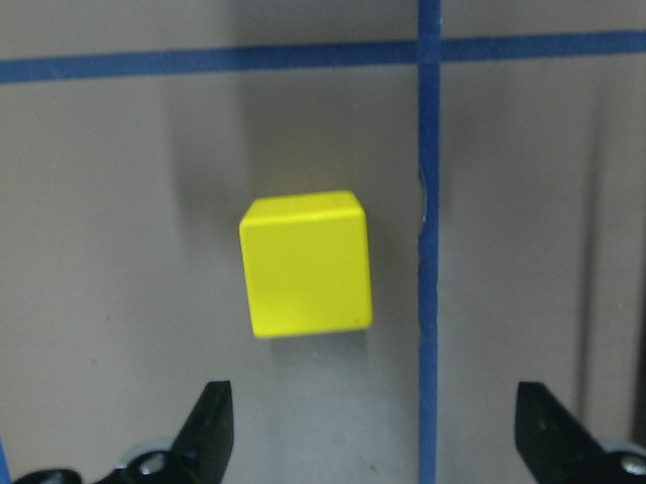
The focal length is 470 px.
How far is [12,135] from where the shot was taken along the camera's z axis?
21.6 centimetres

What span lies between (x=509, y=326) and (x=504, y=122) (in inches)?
4.09

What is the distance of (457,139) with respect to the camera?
8.68 inches

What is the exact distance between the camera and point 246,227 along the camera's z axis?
18.1cm

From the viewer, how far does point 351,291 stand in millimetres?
188

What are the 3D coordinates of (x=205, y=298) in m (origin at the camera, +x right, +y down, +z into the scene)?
(-0.062, 0.028, 0.240)

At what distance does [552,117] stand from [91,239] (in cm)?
22.8

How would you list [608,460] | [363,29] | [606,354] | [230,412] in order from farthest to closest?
[606,354], [363,29], [230,412], [608,460]

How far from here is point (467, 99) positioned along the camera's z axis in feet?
0.710

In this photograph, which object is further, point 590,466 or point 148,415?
point 148,415

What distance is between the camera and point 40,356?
24.4cm

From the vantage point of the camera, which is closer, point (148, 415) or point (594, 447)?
point (594, 447)

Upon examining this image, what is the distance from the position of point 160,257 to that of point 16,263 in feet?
0.234

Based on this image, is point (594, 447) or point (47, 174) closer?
point (594, 447)

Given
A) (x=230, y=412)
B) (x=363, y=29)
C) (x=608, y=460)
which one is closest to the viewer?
(x=608, y=460)

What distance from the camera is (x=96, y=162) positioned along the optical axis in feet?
0.723

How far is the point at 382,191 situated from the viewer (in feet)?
0.743

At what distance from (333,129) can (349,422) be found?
0.157m

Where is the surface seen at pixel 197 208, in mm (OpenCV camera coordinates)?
(-62, -17, 227)

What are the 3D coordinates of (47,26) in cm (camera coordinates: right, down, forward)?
(-12.2, -9.6, 20.5)

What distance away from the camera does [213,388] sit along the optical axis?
0.141 metres

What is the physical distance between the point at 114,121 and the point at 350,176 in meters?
0.113

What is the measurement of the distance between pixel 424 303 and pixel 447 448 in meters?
0.087
